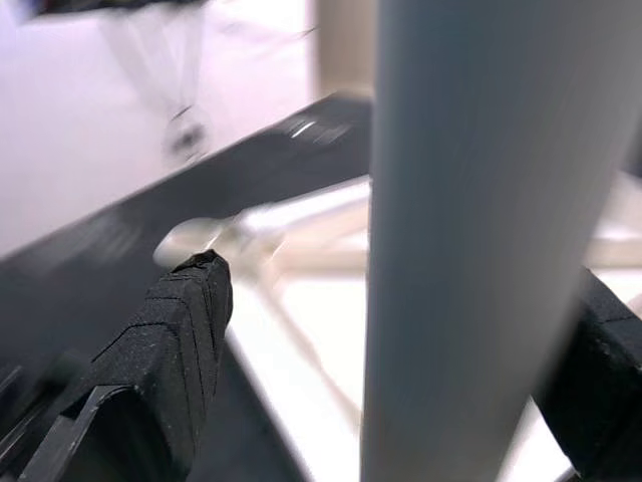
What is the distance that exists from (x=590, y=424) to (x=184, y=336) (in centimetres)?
7.1

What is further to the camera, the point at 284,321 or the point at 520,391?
the point at 284,321

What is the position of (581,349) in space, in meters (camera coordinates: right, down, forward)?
(0.043, 0.019, 0.068)

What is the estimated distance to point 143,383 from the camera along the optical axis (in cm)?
5.9

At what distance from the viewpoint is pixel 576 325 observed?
0.069 m

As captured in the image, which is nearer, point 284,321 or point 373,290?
point 373,290

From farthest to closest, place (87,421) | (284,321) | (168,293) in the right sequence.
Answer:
(284,321), (168,293), (87,421)

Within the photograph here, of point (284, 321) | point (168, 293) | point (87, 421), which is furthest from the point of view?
point (284, 321)

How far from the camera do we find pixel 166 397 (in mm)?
64

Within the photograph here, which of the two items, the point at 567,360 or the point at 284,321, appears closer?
the point at 567,360

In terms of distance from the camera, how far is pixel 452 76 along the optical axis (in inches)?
2.20

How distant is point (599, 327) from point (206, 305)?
0.236 ft

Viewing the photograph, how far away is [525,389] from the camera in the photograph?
0.073 metres

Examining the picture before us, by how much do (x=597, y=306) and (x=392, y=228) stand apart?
0.128ft

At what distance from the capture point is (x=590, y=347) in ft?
0.218

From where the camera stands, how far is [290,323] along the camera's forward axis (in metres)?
0.346

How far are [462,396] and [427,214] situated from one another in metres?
0.033

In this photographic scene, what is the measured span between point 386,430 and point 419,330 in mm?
25

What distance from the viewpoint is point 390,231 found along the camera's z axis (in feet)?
0.211

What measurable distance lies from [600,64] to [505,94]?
15mm

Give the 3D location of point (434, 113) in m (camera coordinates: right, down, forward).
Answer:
(0.016, -0.018, 0.059)

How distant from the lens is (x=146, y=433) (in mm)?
61

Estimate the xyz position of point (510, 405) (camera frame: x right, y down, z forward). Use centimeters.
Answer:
(3.4, 3.1, 7.3)
